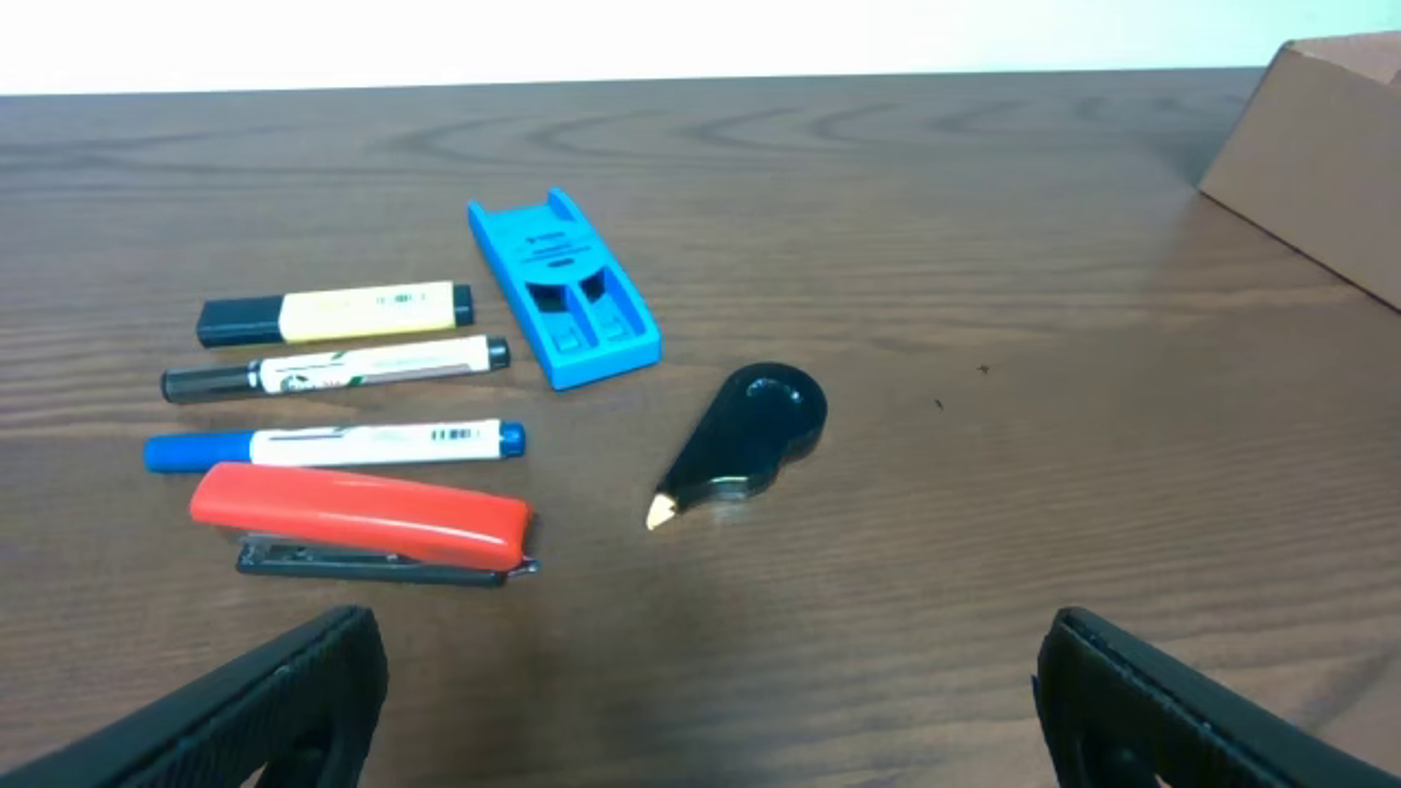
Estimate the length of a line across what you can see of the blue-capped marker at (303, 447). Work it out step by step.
Real size ≈ 14.1 cm
Opposite edges: (145, 454), (523, 438)
Size in the image = √((523 - 145)² + (454 - 438)²) = 378 px
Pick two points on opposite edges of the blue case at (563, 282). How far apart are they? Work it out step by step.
Real size ≈ 5.4 cm
Opposite edges: (514, 308), (613, 257)
Size in the image = √((613 - 514)² + (308 - 257)²) = 111 px
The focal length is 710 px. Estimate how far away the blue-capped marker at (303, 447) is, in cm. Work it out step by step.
Distance = focal length × real size / size in the image = 710 × 14.1 / 378 = 26.5 cm
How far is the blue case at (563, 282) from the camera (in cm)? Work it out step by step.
Distance = focal length × real size / size in the image = 710 × 5.4 / 111 = 34.5 cm
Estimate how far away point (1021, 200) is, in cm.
47.2
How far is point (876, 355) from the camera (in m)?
0.348
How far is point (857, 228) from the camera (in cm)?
43.1
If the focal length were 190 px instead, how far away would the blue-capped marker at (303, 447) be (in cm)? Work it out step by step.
Distance = focal length × real size / size in the image = 190 × 14.1 / 378 = 7.1 cm
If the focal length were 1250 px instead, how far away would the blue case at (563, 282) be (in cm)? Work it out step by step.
Distance = focal length × real size / size in the image = 1250 × 5.4 / 111 = 60.8 cm
